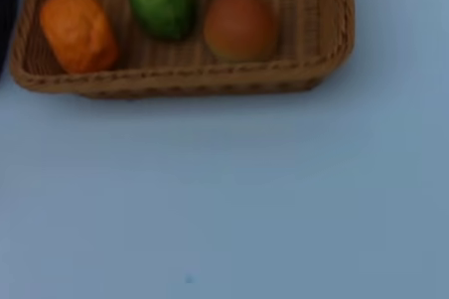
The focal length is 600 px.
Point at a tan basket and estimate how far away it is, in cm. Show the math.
Pixel: (175, 82)
Endpoints: (20, 15), (354, 15)
Apparent size = 354 - 20 = 334 px
Actual size ≈ 29.6 cm
Depth = focal length × actual size / apparent size = 600 × 29.6 / 334 = 53.2 cm
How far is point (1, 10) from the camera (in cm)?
57.4
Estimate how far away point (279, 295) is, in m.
0.467
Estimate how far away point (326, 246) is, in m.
0.482
